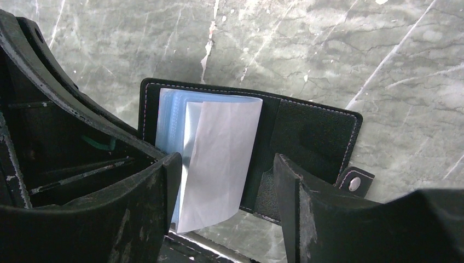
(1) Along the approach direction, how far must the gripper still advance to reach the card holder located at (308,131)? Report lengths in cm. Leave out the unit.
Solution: 3.3
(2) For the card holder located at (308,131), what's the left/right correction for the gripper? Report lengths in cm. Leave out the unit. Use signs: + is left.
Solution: -6.0
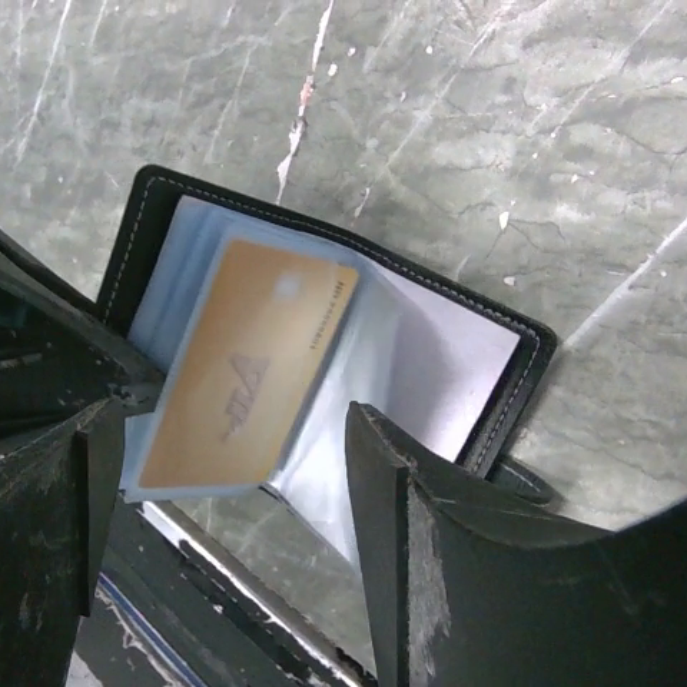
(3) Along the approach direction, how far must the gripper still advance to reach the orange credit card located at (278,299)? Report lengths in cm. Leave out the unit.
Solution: 4.8
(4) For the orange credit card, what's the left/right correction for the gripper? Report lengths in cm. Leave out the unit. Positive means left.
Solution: -1.2
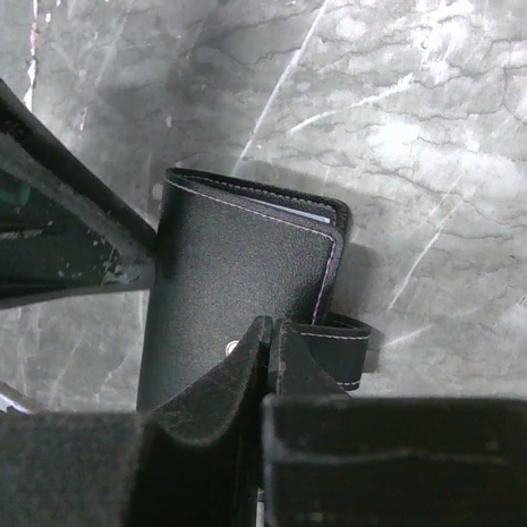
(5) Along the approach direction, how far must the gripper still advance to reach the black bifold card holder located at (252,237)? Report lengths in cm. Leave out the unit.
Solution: 3.0
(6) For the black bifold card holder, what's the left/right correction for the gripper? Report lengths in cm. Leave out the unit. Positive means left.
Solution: 0.9
